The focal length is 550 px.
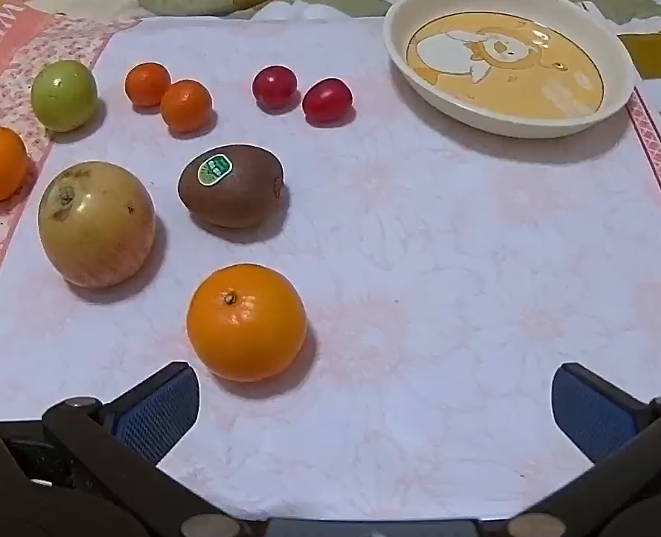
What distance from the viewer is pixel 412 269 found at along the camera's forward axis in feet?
1.04

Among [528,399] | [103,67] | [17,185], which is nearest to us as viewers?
[528,399]

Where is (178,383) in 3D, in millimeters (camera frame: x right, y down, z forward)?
(-36, 27, 125)

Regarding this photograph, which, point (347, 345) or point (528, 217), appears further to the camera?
point (528, 217)

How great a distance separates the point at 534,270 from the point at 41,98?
0.36 metres

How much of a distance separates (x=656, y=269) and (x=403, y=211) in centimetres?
16.5

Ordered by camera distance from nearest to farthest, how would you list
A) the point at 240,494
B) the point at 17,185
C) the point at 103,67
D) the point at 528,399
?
1. the point at 240,494
2. the point at 528,399
3. the point at 17,185
4. the point at 103,67

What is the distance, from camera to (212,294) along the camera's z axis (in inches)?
10.25

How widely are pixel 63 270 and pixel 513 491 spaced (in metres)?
0.26

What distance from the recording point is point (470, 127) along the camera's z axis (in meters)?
0.38

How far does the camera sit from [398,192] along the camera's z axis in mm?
347

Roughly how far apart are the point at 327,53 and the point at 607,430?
0.39 meters

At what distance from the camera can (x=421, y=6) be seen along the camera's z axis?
42.8cm

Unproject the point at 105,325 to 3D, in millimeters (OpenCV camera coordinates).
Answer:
(-130, 34, 301)

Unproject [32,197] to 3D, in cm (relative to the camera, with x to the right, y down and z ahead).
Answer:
(-21.5, -4.7, 35.6)

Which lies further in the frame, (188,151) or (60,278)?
(188,151)

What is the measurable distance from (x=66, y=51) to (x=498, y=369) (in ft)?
1.50

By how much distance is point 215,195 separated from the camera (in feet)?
1.00

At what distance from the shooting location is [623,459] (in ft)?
0.22

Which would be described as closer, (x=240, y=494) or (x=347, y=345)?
(x=240, y=494)

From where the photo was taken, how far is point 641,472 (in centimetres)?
6.4

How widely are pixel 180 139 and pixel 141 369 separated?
0.566 ft

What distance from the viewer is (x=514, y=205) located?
338mm
